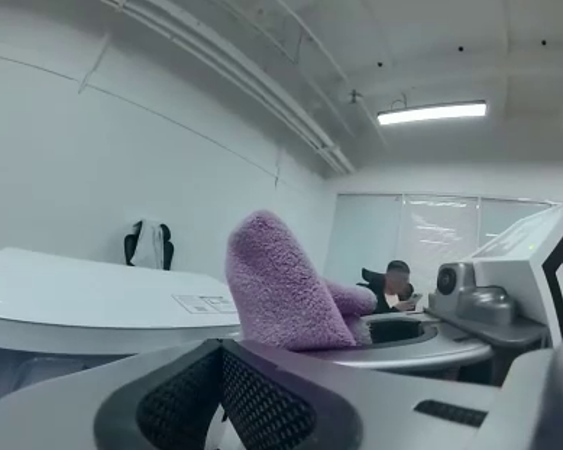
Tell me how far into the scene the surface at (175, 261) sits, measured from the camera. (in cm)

190.4 cm or so.

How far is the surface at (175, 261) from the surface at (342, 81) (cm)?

approx 339.3 cm

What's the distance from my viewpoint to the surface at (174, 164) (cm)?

185.7 cm or so.

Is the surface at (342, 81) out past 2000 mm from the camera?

Yes.

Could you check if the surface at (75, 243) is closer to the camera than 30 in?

No.

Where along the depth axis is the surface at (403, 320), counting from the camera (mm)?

I'd estimate 144 mm.

